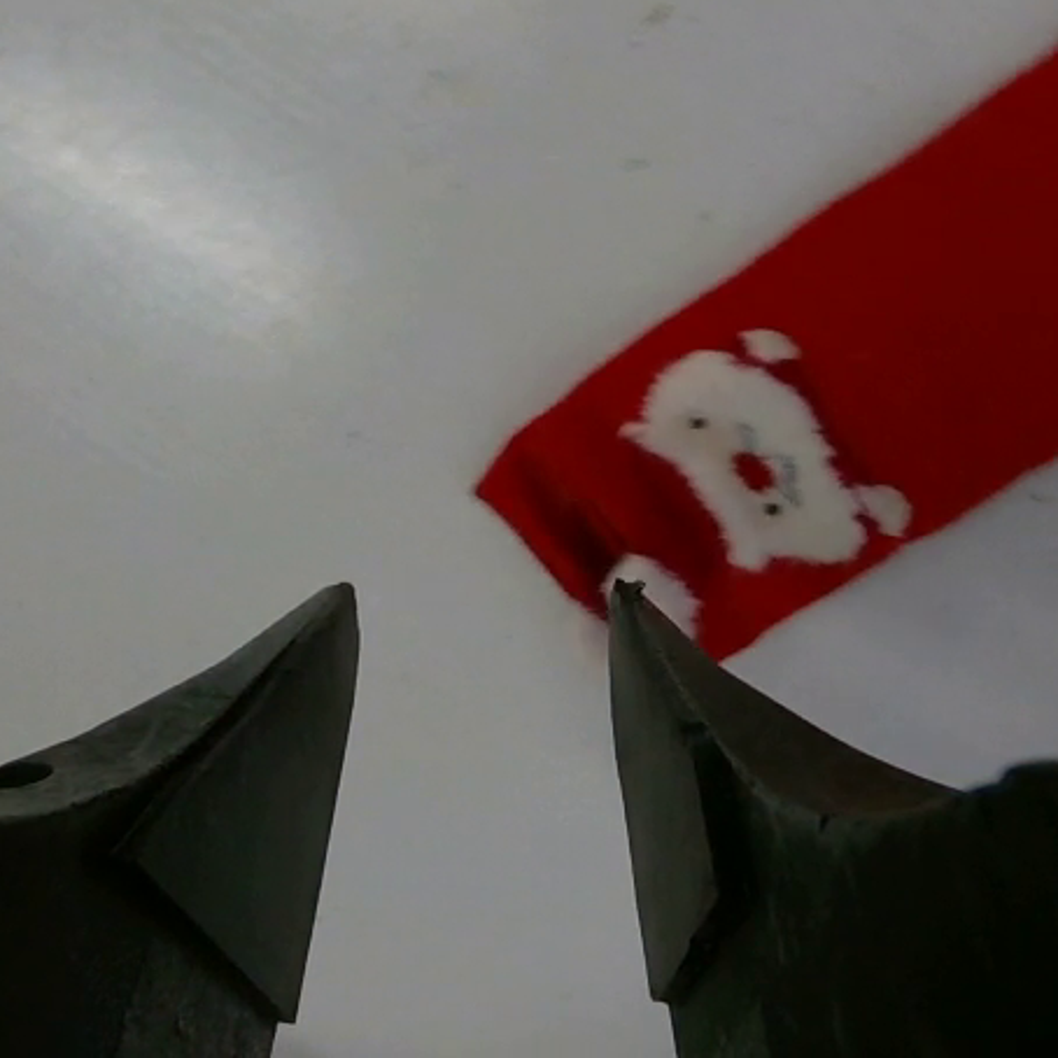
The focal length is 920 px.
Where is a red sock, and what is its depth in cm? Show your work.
Location: (1003, 299)
Edges: (846, 199), (1035, 467)
Span in pixels = √((1035 - 846)² + (467 - 199)²) = 328 px
True span ≈ 7.6 cm
Distance = focal length · true span / span in pixels = 920 · 7.6 / 328 = 21.3 cm
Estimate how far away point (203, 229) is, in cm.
23.2
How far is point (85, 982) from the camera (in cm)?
6.2
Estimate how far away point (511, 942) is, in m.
0.301
